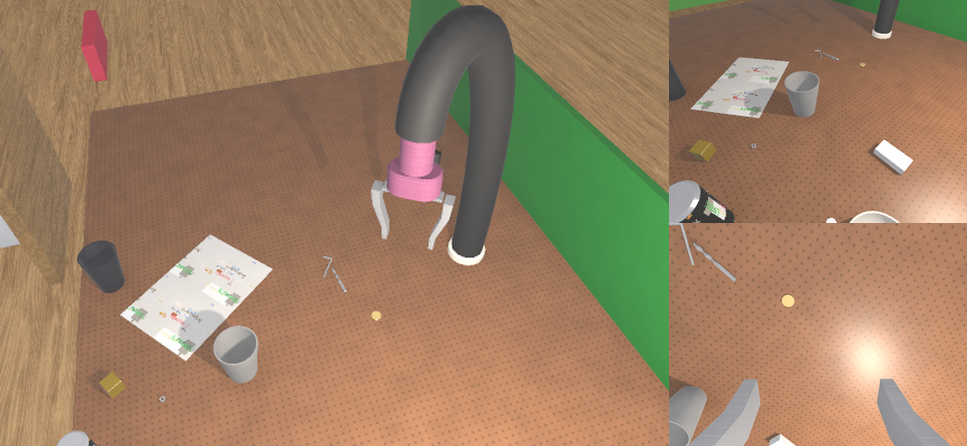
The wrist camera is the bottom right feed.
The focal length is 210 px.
the hex key near (685, 240) relative to the jaws, all three axes please
(A) 20.5 cm right, 9.4 cm up, 24.3 cm forward
(B) 20.5 cm right, 9.4 cm down, 24.3 cm forward
(C) 20.5 cm left, 9.4 cm down, 24.3 cm forward
(D) 20.5 cm left, 9.4 cm up, 24.3 cm forward
Answer:
D
Based on the wrist camera, what up or down move of the end effector aligns it with the drill bit near (715, 263)?
(A) 5.9 cm down
(B) 5.9 cm up
Answer:
B
How far apart are the jaw tips and the coin near (788, 300)?
(A) 48.5 cm
(B) 25.9 cm
Answer:
B
Left or right: where is the drill bit near (715, 263) relative to the jaws?
(A) right
(B) left
Answer:
B
